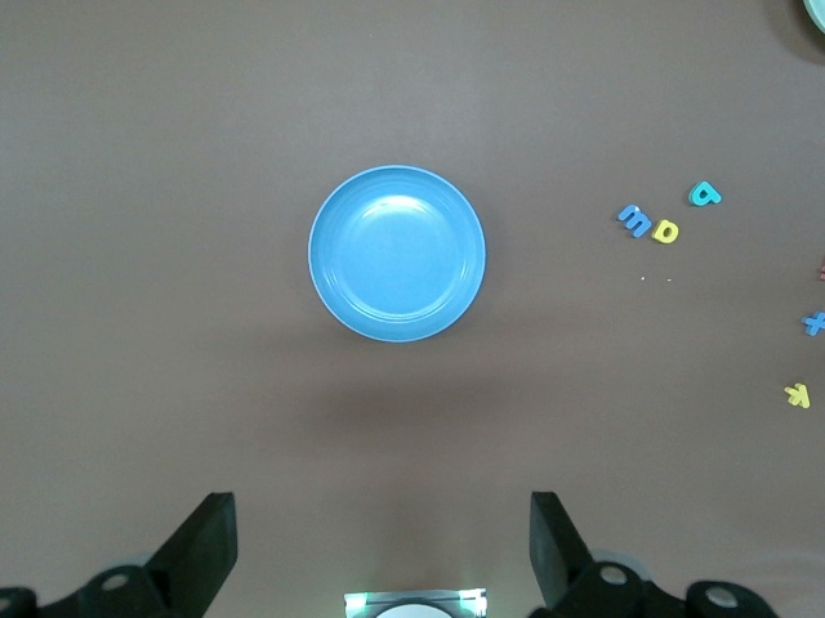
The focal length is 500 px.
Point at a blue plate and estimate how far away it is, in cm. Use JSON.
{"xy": [396, 237], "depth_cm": 57.4}
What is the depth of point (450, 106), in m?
0.551
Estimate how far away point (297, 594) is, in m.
0.679
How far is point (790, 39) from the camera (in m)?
0.543
